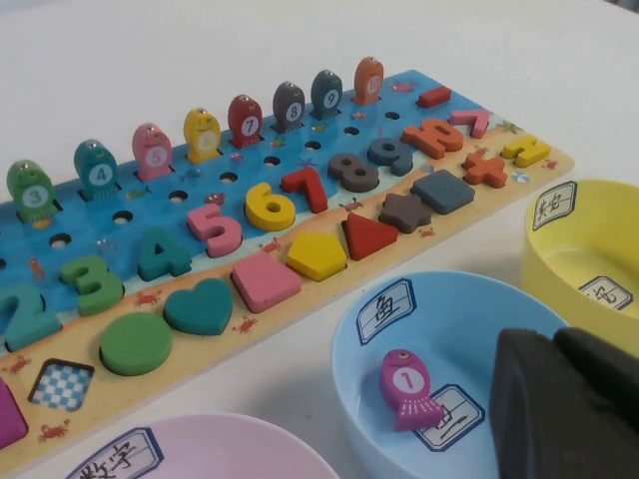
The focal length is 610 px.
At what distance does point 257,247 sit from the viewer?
0.376 metres

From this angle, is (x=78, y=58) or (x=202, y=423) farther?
(x=78, y=58)

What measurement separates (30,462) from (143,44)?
427 millimetres

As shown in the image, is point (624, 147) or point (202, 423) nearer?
point (202, 423)

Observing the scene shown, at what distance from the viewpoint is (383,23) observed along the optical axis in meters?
0.660

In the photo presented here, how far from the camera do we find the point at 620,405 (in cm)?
8.9

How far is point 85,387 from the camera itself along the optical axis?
0.294 metres

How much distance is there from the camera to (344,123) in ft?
1.630

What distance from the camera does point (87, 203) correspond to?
1.297 ft

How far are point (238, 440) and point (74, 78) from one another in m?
0.397

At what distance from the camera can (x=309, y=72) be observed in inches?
22.18

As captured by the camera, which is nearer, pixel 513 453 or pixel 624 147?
pixel 513 453

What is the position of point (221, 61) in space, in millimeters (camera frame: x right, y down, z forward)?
(-93, -171, 565)

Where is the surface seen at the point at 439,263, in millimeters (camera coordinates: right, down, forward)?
(74, 11, 381)

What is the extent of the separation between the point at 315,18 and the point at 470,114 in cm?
24.0

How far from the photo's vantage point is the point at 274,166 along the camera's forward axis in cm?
44.5

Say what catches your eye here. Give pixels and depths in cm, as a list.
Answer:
- board [251,214]: 39.1 cm

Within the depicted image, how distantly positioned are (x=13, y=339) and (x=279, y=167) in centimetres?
21.3
